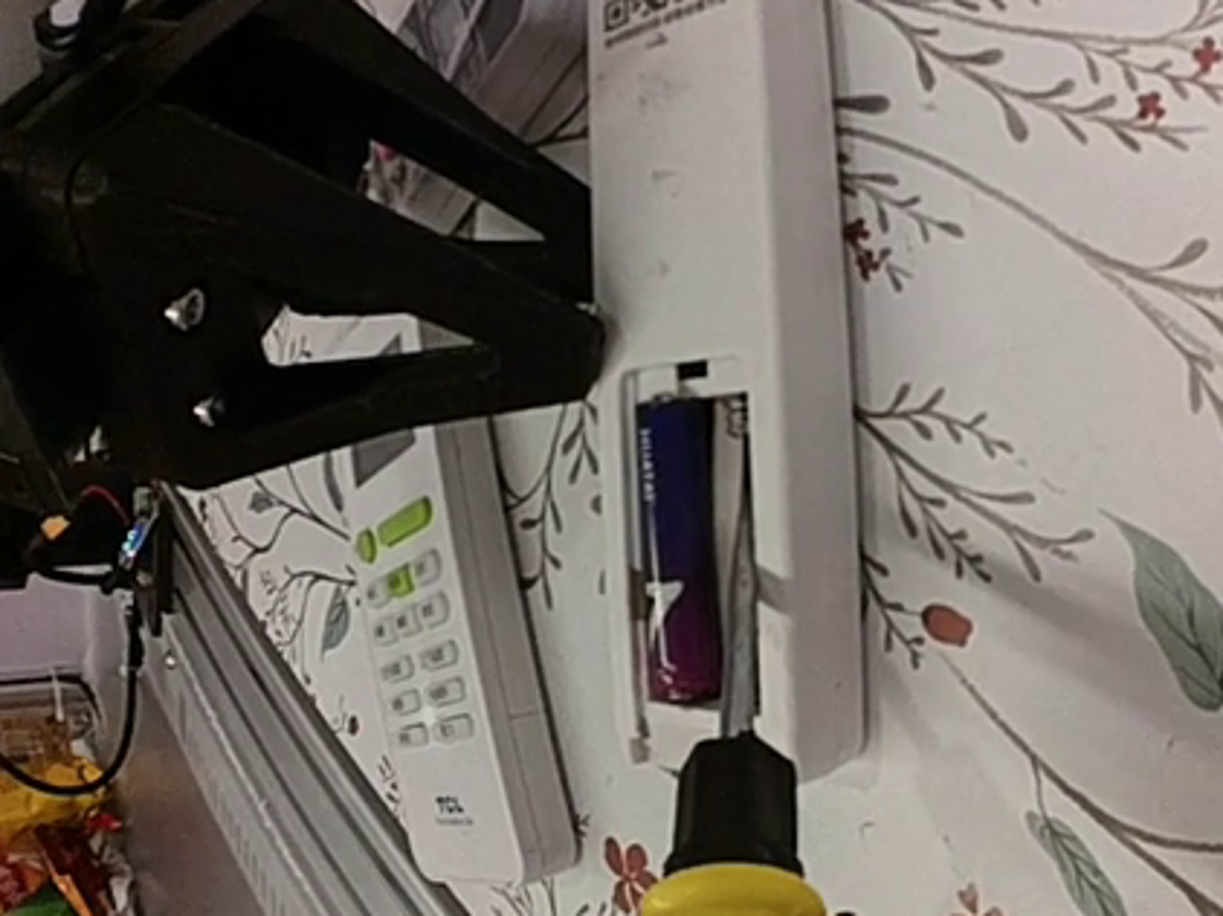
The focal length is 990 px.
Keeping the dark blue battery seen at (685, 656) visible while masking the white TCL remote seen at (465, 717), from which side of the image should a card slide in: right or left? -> Left
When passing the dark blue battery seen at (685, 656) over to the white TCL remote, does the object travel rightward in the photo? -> No
